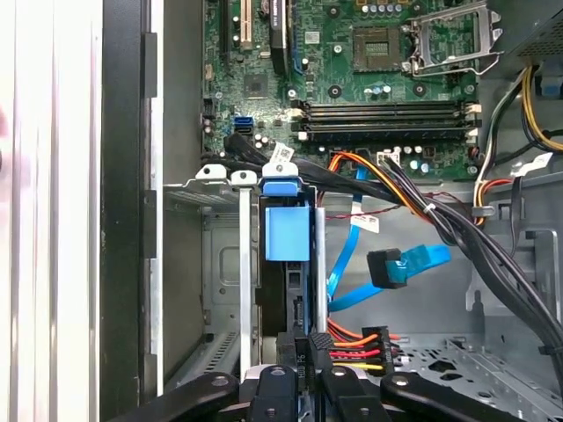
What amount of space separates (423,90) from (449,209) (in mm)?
121

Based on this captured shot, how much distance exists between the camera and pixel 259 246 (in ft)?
0.57

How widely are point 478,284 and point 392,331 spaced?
0.09 metres

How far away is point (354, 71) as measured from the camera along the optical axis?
31.1 cm

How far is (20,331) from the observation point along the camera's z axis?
15.9 cm

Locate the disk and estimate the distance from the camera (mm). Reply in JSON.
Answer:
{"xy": [287, 236], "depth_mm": 169}

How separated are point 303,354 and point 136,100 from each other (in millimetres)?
138

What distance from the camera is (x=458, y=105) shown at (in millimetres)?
297

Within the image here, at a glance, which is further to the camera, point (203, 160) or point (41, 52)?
point (203, 160)

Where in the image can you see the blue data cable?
[396,268]

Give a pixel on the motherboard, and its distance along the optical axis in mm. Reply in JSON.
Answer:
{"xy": [369, 79], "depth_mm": 311}

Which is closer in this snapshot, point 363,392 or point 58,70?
point 363,392

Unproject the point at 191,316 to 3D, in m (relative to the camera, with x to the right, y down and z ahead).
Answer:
(-0.071, 0.082, 0.279)

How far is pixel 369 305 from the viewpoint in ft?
1.05

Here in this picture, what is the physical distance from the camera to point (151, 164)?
164 mm

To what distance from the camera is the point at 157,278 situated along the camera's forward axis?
0.534 feet

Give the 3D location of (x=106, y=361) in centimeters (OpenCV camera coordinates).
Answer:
(-7.7, 6.6, 15.5)

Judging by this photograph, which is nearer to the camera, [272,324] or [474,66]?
[272,324]

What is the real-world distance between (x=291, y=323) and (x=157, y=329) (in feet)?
0.21

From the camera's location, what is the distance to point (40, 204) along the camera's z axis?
16.1cm
